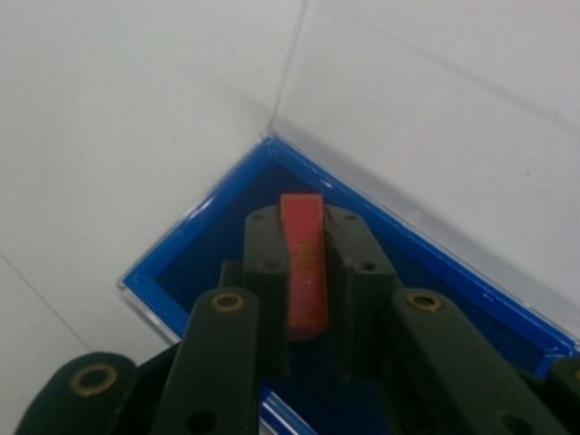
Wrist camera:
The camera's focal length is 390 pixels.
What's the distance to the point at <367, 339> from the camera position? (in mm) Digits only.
78
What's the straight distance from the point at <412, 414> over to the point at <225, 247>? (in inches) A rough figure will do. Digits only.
4
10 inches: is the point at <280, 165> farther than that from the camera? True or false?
false
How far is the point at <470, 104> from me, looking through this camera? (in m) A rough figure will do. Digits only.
0.19
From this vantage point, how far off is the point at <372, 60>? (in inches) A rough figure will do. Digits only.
8
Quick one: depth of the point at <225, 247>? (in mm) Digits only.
144
